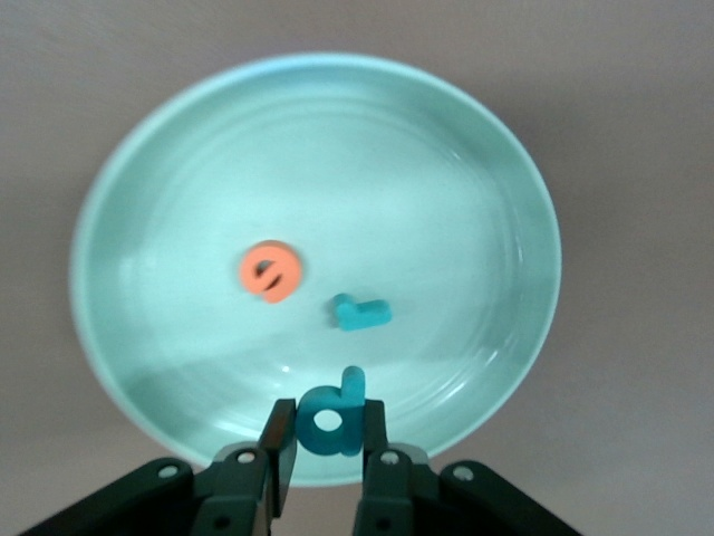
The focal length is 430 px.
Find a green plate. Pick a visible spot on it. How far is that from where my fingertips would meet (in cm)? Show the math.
Where the fingertips would meet: at (331, 427), depth ≈ 16.4 cm
Green plate: at (169, 156), depth ≈ 15.7 cm
Forward = object depth - fingertip depth = 15.7 - 16.4 = -0.7 cm
Right of the fingertips ≈ -5.9 cm
Down from the fingertips ≈ -10.1 cm
Total distance = sqrt(forward^2 + right^2 + down^2) = sqrt((-0.7)^2 + (-5.9)^2 + (-10.1)^2) = 11.7 cm
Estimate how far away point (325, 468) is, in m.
0.23
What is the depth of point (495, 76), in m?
0.18
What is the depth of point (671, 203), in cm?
21.2
